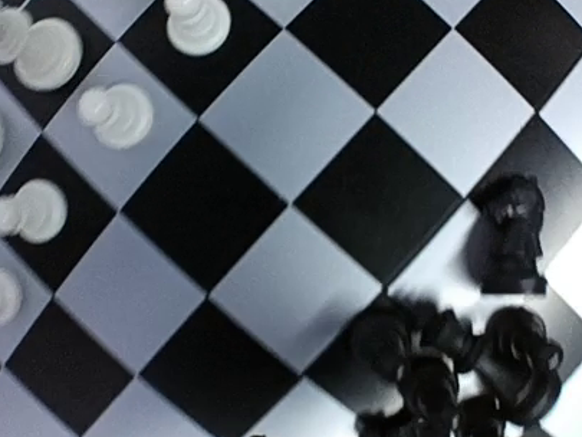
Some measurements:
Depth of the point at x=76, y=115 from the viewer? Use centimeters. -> 12.1cm
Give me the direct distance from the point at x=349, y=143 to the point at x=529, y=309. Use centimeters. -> 6.7cm
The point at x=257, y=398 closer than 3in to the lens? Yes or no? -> No
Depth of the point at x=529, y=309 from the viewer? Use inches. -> 4.8in
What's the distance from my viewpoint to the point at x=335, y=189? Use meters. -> 0.122m
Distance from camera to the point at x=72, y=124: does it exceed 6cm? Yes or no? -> Yes
